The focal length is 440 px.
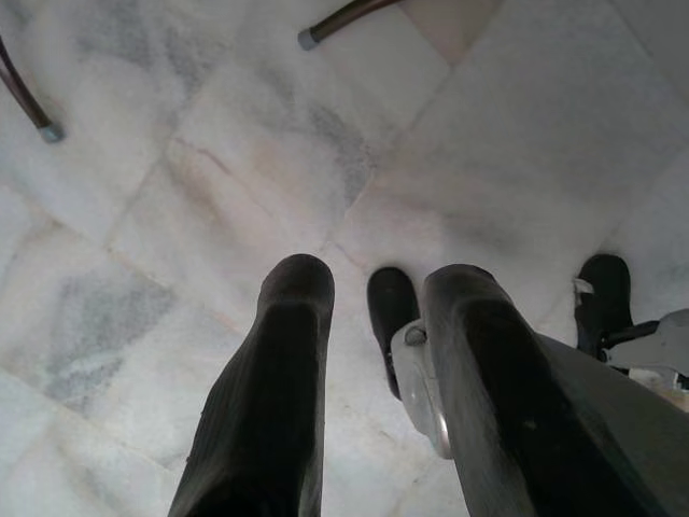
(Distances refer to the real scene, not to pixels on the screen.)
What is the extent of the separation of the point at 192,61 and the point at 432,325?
652mm

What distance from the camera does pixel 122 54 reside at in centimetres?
62.8

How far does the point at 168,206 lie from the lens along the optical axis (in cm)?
63.9

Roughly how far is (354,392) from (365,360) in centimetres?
5.1

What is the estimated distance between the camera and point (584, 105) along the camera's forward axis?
2.009 feet

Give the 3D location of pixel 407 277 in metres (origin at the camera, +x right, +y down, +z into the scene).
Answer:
(0.085, 0.028, 0.623)

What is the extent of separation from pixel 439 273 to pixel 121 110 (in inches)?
26.53

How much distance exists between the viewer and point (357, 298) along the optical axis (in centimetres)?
63.6

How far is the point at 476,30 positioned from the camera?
1.994 feet

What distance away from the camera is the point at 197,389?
0.66 metres

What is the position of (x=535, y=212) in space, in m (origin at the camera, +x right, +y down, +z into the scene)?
(0.266, -0.064, 0.618)

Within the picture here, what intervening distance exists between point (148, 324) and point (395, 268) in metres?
0.38

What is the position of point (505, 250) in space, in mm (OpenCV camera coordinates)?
(225, -10, 623)

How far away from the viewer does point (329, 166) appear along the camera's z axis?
625 mm

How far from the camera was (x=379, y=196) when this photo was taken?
2.051 feet

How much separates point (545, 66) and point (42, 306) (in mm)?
814

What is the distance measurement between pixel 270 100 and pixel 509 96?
337mm

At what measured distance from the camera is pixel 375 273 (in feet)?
2.06
